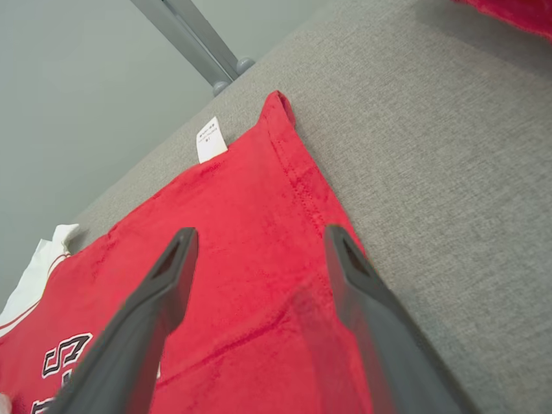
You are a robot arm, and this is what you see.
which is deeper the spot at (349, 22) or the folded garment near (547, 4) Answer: the spot at (349, 22)
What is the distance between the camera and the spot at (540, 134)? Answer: 14.5 cm
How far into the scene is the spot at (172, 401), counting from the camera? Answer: 16.8 cm
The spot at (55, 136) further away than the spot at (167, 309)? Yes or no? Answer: yes
